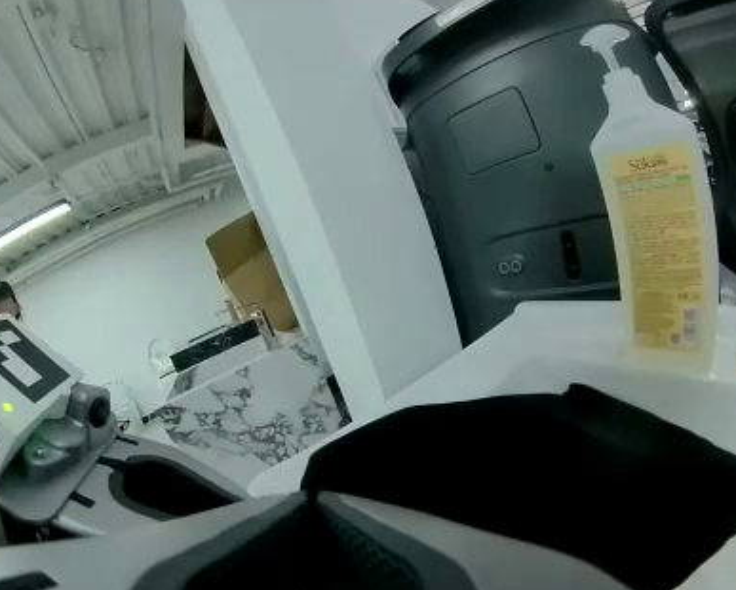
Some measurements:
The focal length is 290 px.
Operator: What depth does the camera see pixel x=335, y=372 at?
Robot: around 70.1 centimetres
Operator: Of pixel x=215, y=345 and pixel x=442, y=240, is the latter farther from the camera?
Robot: no
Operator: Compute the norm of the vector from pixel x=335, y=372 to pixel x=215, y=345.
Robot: around 98.1 centimetres
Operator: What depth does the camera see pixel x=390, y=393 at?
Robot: around 54.8 centimetres
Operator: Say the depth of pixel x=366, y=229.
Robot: around 53.9 centimetres
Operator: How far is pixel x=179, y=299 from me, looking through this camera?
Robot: around 329.7 centimetres
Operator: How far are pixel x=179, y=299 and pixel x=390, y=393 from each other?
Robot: around 372.5 centimetres
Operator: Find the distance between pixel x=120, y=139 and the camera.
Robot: around 198.5 centimetres
